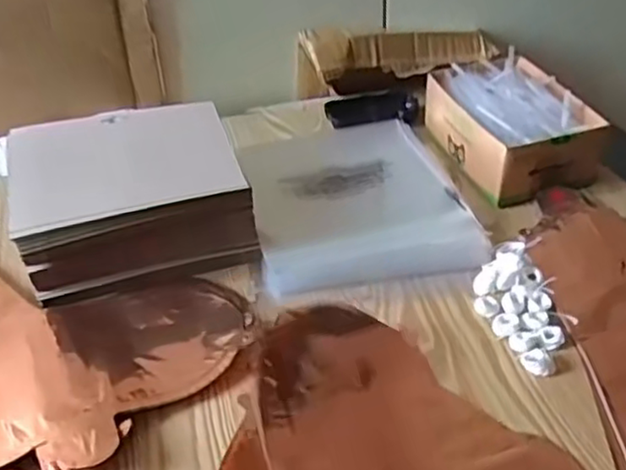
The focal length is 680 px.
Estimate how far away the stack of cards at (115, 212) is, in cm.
64.6
